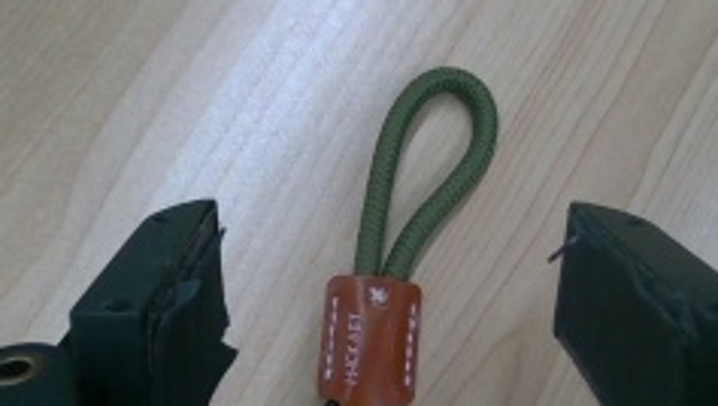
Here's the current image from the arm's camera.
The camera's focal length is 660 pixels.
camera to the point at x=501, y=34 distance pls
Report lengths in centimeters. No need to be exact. 20 centimeters
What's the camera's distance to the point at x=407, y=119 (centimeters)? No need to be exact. 19 centimeters
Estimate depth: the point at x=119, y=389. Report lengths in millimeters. 75 millimeters
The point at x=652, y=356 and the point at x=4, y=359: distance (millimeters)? 79 millimeters
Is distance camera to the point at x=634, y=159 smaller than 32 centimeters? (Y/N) Y
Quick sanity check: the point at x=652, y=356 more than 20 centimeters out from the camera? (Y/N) N
